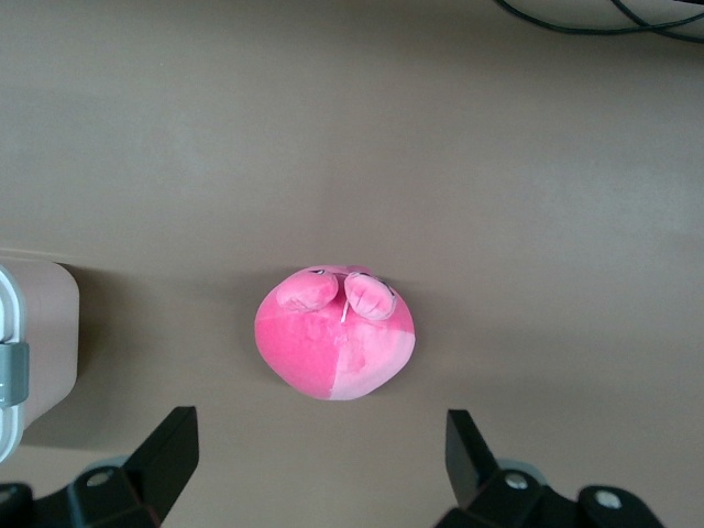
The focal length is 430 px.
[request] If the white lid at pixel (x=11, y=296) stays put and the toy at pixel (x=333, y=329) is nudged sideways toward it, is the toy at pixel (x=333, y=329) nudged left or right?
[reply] left
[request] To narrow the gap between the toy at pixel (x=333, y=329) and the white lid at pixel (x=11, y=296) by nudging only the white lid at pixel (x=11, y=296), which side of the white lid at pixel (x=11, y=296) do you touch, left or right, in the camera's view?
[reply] left
